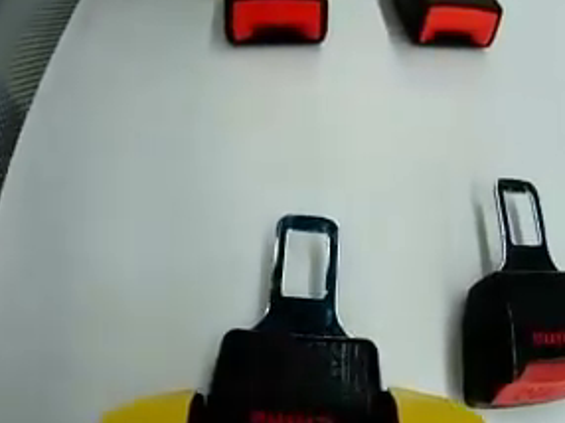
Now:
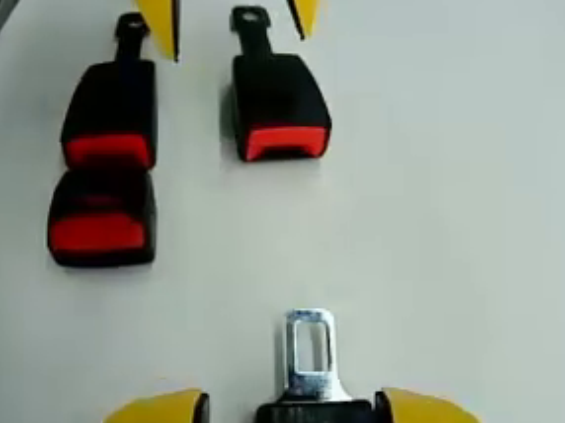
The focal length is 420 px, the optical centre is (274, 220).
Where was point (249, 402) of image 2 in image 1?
[453, 289]
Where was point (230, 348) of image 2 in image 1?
[427, 230]
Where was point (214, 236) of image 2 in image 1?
[393, 117]
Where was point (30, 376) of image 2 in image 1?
[183, 267]
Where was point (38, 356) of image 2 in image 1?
[194, 243]
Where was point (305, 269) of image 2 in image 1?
[487, 156]
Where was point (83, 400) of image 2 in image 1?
[257, 292]
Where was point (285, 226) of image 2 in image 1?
[461, 114]
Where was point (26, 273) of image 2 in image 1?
[175, 153]
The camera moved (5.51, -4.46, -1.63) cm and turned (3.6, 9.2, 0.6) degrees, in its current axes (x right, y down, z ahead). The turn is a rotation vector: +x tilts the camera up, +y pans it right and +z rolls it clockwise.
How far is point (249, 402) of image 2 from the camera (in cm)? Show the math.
Match in image 1: (453, 289)
Lens distortion: too large to triangulate
Depth ~ 17.2 cm
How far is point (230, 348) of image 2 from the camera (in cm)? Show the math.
Match in image 1: (427, 230)
Lens distortion: too large to triangulate
Depth ~ 18.4 cm
